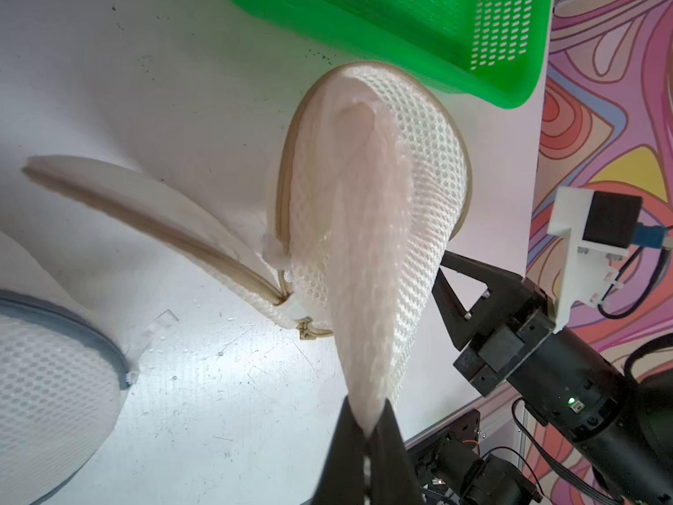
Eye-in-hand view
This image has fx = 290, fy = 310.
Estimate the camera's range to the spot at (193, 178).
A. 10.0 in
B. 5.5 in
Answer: A
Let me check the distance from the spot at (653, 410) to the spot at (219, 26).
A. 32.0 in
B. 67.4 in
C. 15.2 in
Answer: C
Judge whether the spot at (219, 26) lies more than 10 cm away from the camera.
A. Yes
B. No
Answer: A
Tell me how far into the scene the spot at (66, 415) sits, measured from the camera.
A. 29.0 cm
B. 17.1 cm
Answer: B
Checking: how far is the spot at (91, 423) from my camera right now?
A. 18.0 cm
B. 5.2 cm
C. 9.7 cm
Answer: A
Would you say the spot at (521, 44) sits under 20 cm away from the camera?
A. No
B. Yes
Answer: A
